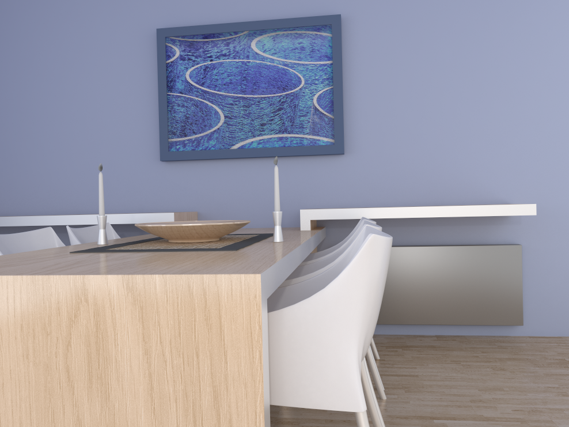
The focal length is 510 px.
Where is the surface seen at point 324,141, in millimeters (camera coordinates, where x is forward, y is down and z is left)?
(3336, -470, -261)

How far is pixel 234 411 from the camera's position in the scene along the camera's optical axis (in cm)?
111

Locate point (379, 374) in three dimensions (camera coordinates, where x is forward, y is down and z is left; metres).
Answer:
(2.58, 0.81, -0.48)

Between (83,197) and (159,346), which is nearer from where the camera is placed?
(159,346)

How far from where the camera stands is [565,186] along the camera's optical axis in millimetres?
3200

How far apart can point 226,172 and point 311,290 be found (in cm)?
196

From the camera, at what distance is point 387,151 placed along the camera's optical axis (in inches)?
132

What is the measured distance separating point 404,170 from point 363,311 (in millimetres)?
2228

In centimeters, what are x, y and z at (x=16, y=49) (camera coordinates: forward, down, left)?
(370, -119, 194)

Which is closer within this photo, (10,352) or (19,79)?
(10,352)

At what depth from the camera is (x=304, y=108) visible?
335 centimetres

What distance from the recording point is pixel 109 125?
3614 millimetres

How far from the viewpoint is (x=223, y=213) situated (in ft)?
11.5

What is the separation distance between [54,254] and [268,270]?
92cm

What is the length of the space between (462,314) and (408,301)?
34cm

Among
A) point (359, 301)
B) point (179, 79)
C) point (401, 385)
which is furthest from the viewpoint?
point (179, 79)

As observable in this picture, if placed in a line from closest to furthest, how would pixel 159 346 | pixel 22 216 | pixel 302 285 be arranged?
1. pixel 159 346
2. pixel 302 285
3. pixel 22 216

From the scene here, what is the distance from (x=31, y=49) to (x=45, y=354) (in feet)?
10.5

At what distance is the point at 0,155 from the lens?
12.3ft

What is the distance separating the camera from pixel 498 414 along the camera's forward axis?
207 centimetres

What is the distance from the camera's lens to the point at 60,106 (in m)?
3.67

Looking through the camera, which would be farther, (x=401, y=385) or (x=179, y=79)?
(x=179, y=79)

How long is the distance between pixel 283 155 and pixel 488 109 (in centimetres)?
134
